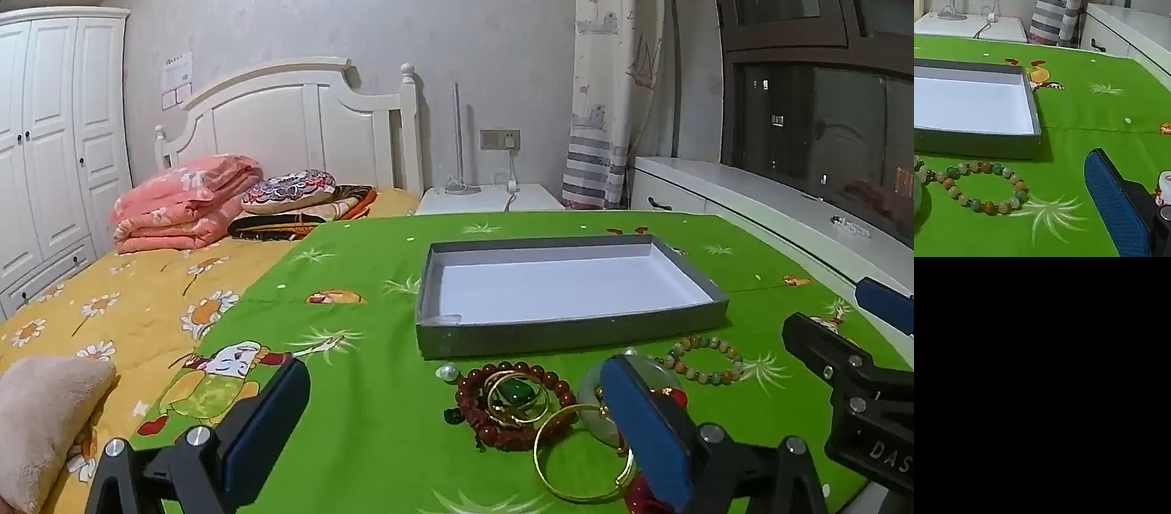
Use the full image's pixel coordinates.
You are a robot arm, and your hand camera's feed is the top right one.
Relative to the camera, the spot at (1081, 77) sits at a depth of 50.8 cm.
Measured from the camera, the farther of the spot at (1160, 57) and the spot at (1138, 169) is the spot at (1160, 57).
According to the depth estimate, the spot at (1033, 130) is 31.6 cm from the camera.
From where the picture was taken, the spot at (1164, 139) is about 37.6 cm away.
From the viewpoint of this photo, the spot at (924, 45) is 53.0 cm away.
